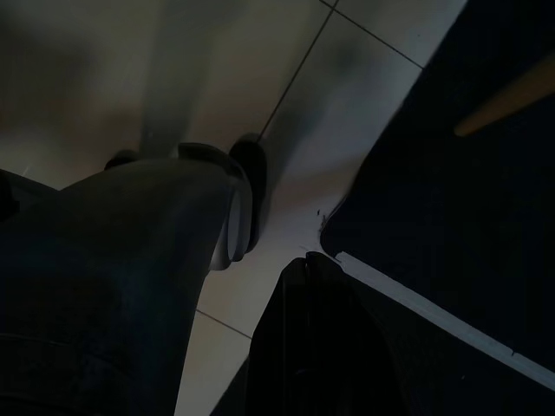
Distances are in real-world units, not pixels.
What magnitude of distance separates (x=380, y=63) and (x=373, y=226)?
0.26 metres

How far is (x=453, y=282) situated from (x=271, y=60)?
48.1cm

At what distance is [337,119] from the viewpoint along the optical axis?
0.57 metres

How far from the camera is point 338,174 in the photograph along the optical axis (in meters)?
0.59

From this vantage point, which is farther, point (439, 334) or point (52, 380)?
point (439, 334)

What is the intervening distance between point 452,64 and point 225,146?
1.262 ft

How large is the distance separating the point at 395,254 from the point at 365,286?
76 mm

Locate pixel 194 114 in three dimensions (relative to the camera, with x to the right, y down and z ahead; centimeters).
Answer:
(-13.5, -14.5, 57.3)

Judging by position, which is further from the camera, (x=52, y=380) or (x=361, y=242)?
(x=361, y=242)

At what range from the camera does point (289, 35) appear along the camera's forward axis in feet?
1.81

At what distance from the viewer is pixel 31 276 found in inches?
3.65

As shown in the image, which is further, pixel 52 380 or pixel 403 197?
pixel 403 197

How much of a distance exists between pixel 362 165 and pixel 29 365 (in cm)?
55.0

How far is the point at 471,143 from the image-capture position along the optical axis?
568 millimetres

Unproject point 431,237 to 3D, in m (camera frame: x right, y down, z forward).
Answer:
(0.259, 0.058, 0.593)

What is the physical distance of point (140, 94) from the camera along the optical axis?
57.0 cm

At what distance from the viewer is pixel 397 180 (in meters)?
0.58

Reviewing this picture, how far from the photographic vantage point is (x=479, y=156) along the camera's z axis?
1.870 feet

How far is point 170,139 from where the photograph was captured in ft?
1.91

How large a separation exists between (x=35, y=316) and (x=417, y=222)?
584 mm

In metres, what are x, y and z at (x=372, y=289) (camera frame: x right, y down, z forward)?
(0.165, 0.149, 0.612)
